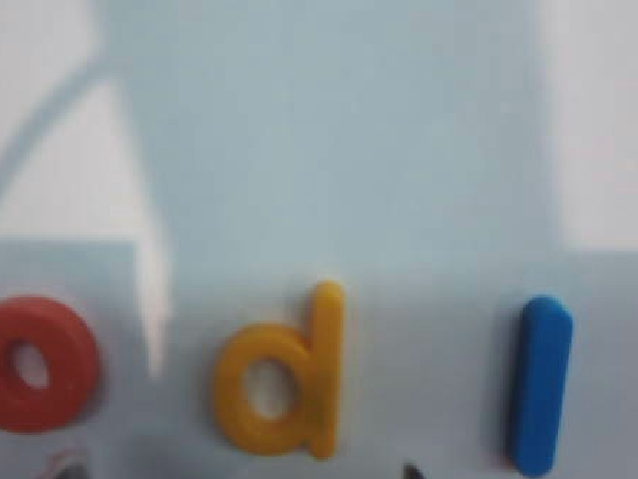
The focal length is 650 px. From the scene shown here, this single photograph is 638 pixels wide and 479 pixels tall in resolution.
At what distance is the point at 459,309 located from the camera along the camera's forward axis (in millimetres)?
117

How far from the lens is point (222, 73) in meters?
0.108

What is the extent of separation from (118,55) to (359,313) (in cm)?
6.1

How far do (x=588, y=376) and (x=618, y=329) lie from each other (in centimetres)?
1.0

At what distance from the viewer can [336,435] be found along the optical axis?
0.120 m

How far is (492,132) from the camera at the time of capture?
10.9cm

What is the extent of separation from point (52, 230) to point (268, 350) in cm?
4.4

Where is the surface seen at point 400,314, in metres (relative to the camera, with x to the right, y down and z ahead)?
(0.015, 0.014, 0.118)

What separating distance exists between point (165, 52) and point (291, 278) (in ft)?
0.145

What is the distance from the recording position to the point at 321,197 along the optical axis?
4.43 inches

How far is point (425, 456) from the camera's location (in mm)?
125

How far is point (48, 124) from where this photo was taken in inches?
4.33

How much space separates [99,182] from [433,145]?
0.190 feet

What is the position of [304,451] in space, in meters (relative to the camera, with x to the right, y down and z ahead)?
(-0.003, 0.040, 0.125)

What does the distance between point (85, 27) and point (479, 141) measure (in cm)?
6.8

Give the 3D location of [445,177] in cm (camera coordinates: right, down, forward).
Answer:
(2.1, -1.1, 11.1)

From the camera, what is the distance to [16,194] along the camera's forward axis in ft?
0.371

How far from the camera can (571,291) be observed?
116mm
